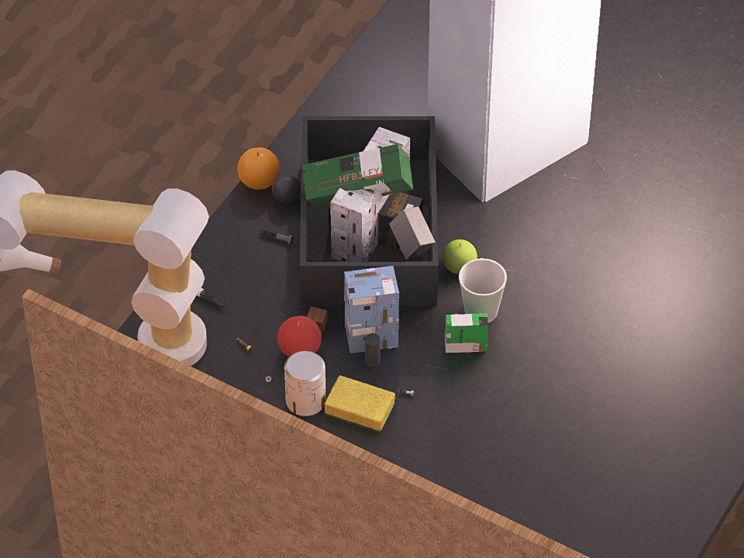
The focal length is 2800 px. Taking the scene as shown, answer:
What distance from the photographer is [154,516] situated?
17.125ft

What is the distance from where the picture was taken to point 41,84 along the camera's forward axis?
6979mm

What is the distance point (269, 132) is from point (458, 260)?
5.296 feet

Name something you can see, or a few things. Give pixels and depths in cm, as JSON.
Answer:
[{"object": "bolt", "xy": [277, 235], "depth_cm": 544.2}, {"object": "cylinder", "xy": [372, 349], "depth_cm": 521.3}]

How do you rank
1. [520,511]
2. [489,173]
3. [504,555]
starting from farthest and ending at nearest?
[489,173]
[520,511]
[504,555]

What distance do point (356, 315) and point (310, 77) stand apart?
74.79 inches

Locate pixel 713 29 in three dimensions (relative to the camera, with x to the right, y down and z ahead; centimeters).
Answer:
(70.9, -51.9, 581.2)

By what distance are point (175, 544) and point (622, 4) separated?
1.521 meters

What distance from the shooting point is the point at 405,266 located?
5255 millimetres

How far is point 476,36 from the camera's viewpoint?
204.50 inches

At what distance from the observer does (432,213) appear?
17.506 feet

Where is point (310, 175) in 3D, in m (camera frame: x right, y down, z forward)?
(-0.117, -0.197, 5.338)

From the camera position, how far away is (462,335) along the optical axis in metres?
5.237

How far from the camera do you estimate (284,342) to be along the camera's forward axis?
17.127ft

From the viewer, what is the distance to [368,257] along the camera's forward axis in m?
5.413

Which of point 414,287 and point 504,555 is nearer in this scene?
point 504,555

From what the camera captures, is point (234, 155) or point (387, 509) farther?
point (234, 155)

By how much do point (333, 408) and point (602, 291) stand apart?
597 millimetres
